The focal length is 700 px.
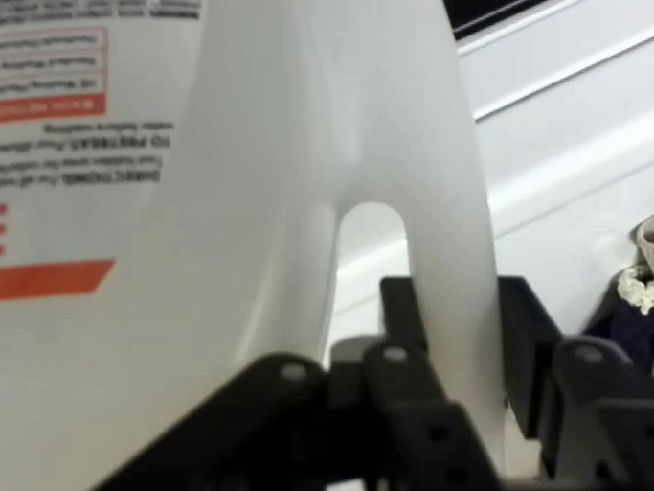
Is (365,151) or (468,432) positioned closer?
(468,432)

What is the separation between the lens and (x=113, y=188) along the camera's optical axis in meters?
0.159

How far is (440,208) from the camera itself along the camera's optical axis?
0.167 metres

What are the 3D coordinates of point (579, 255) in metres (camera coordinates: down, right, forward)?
(0.005, 0.135, 0.377)

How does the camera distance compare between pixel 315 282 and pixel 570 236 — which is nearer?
pixel 315 282

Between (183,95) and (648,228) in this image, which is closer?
(183,95)

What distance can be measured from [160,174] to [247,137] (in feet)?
0.072

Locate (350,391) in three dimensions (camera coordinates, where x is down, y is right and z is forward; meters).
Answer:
(0.026, 0.004, 0.124)

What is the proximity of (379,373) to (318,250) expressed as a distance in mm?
48

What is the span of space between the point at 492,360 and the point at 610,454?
6.4 centimetres

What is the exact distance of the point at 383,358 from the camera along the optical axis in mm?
127

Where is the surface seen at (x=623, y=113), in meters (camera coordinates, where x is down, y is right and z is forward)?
(-0.056, 0.126, 0.299)

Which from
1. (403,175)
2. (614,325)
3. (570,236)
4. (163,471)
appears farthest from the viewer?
(614,325)

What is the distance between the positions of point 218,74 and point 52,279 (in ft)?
0.201

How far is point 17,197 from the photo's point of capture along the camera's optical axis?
6.24 inches

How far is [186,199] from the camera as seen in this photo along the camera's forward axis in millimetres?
161

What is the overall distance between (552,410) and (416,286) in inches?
1.79

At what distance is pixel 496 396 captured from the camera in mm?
159

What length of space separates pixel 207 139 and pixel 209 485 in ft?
0.300

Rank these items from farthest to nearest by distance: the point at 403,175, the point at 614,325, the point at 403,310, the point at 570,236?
the point at 614,325
the point at 570,236
the point at 403,175
the point at 403,310

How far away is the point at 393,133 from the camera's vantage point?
0.171 meters

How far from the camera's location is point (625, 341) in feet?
1.403

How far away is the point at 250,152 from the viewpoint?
0.165 metres
